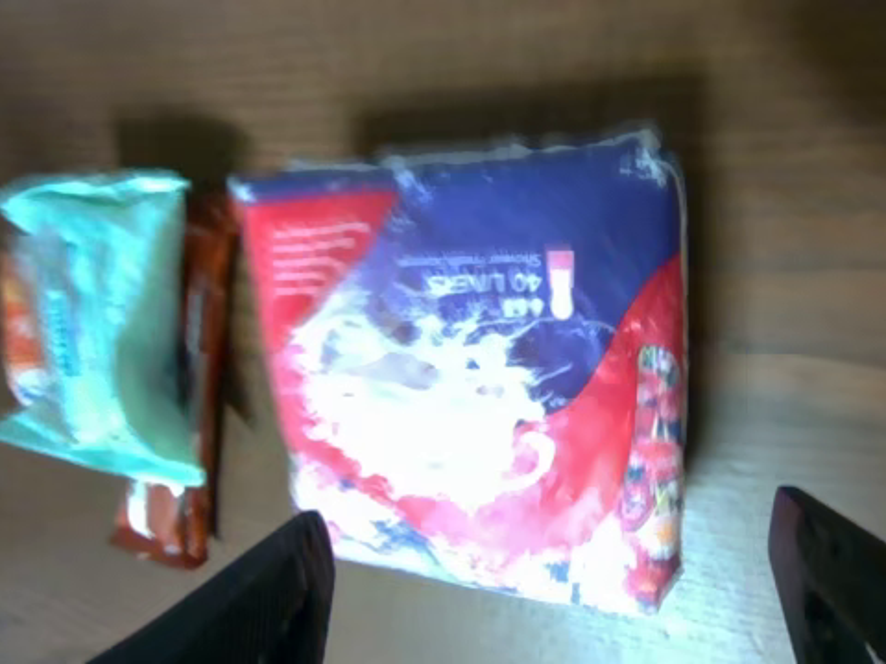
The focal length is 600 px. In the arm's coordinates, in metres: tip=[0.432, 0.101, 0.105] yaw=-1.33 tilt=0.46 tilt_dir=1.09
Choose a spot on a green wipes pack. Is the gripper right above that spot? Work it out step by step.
Green wipes pack: at (98, 248)
Where the gripper would land: (618, 438)
Offset right in the image ≈ -0.180 m
Offset up in the image ≈ 0.046 m
Image right, in the arm's axes = (cos(yaw), sin(yaw)) = (cos(-1.33), sin(-1.33)) = (0.238, -0.971)
Image up, in the arm's axes = (-sin(yaw), cos(yaw)) = (0.971, 0.238)
Move = offset right × image right + offset up × image up = -0.180 × (0.238, -0.971) + 0.046 × (0.971, 0.238) = (0.002, 0.186) m
Target = tip + move = (0.432, 0.101) + (0.002, 0.186) = (0.434, 0.287) m
Length of the move = √(0.002² + 0.186²) = 0.186 m
Lined up (within 0.02 m)? 0.186 ≥ 0.02, so no
